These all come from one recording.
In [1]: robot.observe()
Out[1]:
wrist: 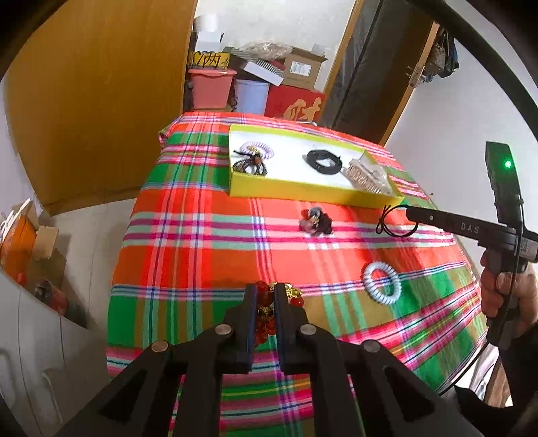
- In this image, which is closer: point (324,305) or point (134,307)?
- Point (134,307)
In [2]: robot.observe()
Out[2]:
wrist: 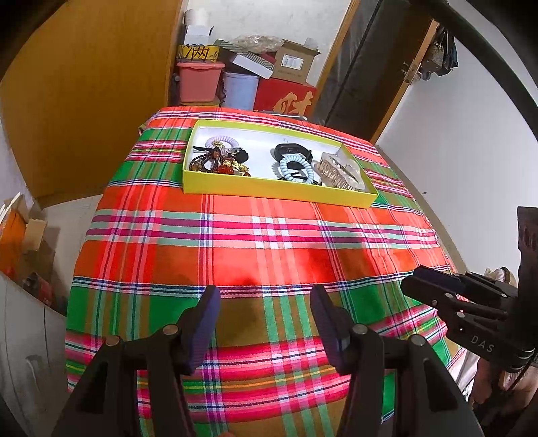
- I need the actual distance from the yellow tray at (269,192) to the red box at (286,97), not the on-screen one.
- ~112.5 centimetres
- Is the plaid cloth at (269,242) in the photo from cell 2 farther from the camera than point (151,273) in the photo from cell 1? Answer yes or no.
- Yes
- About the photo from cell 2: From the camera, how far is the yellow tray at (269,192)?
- ~25.2 centimetres
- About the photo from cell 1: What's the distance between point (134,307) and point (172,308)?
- ~3.4 centimetres
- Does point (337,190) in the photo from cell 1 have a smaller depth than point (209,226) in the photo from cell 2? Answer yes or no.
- No
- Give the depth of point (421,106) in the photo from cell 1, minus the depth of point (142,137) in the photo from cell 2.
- 96.8 centimetres
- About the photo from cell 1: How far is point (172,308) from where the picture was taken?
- ~14.8 centimetres
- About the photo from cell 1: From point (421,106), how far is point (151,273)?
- ~228.0 centimetres
